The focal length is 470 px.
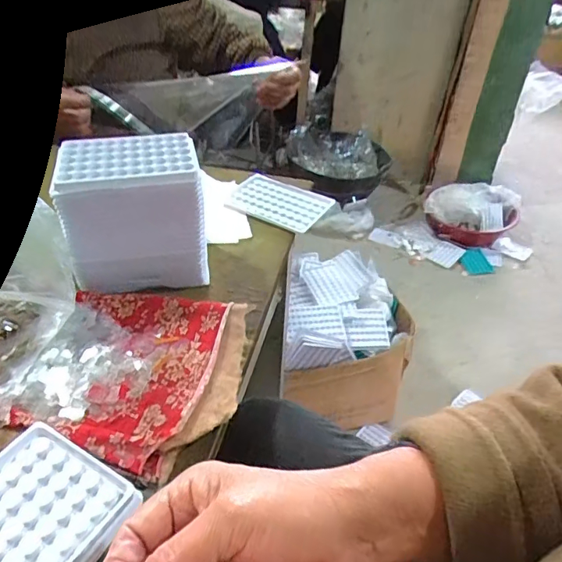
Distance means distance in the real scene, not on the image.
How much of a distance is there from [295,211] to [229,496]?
427mm

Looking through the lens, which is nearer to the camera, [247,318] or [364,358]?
[247,318]

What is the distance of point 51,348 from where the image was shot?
1.293ft

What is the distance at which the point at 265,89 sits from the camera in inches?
33.11

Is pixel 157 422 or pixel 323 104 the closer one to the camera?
pixel 157 422

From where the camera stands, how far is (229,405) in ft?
1.231

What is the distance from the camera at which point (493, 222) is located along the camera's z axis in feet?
5.800

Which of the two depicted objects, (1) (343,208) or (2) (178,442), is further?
(1) (343,208)

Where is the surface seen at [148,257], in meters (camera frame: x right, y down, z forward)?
(-0.129, -0.023, 0.464)

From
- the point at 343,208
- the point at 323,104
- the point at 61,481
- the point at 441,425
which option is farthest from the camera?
the point at 323,104

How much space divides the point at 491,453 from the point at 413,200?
1.877 metres

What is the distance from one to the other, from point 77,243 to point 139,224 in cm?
5.9

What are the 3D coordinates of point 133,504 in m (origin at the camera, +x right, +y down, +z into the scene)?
(-0.096, 0.146, 0.309)

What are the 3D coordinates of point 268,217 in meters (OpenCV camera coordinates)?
(-0.015, -0.080, 0.593)

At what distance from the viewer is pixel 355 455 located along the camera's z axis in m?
0.420

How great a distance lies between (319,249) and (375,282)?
0.826 meters

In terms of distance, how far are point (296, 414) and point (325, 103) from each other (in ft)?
6.896

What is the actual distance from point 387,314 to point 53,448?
0.817 metres

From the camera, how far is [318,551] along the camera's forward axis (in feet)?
0.712

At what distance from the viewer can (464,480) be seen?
248mm

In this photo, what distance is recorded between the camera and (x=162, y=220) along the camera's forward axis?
0.438 metres

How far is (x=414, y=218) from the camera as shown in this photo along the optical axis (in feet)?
6.077

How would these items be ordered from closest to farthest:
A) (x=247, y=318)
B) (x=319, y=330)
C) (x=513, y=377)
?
(x=247, y=318), (x=319, y=330), (x=513, y=377)
